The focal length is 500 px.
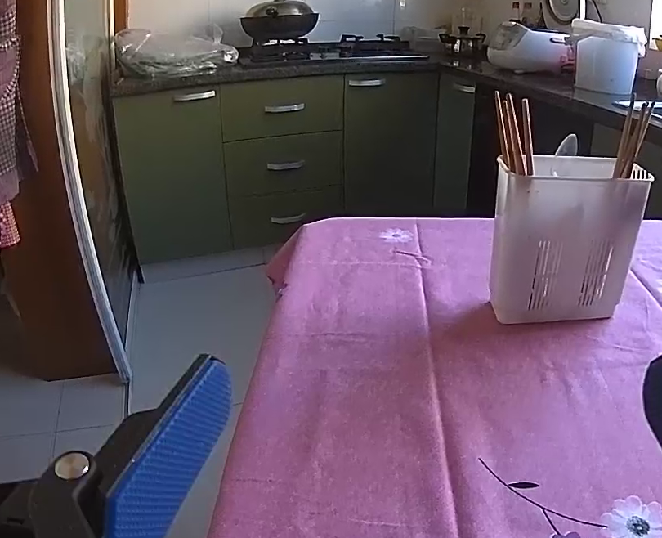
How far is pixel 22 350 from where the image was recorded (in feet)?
5.173

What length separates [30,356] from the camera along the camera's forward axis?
141.0 centimetres

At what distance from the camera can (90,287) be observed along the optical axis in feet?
4.229

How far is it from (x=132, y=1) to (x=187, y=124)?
0.769 metres

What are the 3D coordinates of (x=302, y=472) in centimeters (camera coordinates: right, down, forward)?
(-2.5, 14.4, 33.9)

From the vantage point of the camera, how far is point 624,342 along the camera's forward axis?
0.426m

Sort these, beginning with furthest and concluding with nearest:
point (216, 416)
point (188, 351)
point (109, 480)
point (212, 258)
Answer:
point (212, 258) → point (188, 351) → point (216, 416) → point (109, 480)

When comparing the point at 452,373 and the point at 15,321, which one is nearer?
the point at 452,373

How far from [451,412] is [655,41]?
1664mm

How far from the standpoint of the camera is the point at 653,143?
3.058 feet

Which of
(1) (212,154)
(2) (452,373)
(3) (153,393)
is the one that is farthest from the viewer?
(1) (212,154)

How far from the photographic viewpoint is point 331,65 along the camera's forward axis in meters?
1.747

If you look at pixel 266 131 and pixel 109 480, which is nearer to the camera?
pixel 109 480

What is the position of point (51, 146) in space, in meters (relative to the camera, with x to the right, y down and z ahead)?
(-0.723, -0.279, 1.105)

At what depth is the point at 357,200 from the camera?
6.774ft

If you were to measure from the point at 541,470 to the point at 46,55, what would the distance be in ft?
4.123

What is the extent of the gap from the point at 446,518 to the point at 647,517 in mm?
138

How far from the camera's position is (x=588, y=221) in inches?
16.02

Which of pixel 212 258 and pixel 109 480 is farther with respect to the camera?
pixel 212 258

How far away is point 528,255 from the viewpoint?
1.407ft

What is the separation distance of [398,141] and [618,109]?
101.2cm

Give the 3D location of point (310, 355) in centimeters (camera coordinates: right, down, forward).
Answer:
(-2.0, 7.8, 45.3)

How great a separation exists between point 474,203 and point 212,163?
0.997m
